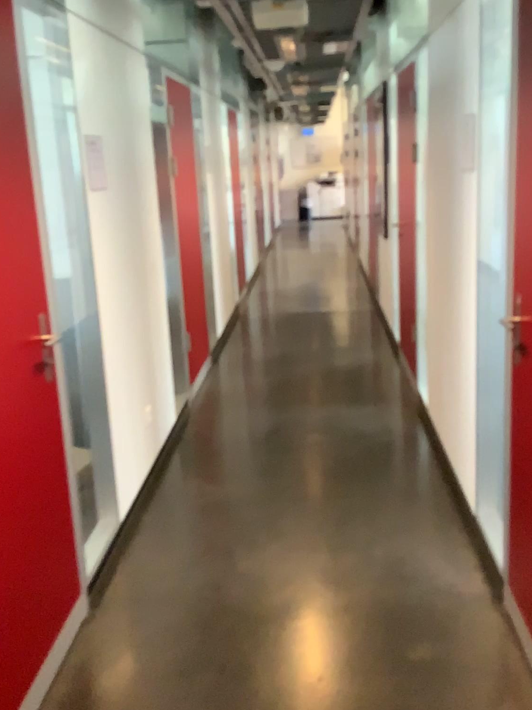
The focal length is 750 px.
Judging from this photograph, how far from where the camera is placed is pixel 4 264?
213 centimetres

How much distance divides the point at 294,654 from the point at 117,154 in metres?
2.24

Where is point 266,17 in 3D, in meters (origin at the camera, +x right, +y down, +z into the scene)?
(0.00, -1.71, 3.69)

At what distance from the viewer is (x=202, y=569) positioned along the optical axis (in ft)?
9.83

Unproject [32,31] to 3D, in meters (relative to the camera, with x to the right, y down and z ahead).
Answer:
(-0.80, -1.10, 2.50)

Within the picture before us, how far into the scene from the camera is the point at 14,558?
7.19ft

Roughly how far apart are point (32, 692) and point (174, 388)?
2596 mm

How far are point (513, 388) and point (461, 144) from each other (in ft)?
4.74

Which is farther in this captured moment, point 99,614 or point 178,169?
point 178,169

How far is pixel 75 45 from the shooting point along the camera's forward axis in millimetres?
2883

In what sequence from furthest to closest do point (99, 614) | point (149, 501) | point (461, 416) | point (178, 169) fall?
point (178, 169) > point (149, 501) > point (461, 416) > point (99, 614)

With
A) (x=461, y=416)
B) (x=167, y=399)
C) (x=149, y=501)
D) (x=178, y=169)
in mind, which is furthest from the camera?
(x=178, y=169)

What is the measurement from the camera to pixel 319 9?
3.79 metres

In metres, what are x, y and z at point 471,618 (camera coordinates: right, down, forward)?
(0.70, 0.90, 2.60)

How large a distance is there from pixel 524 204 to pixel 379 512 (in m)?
1.79

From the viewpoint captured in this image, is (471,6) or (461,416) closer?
(471,6)

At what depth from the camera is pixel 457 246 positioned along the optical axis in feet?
10.9

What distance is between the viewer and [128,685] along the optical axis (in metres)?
2.37

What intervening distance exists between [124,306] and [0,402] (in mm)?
1451

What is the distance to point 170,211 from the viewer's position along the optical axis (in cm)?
466

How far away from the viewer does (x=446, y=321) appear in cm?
371

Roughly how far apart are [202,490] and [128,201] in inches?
57.0
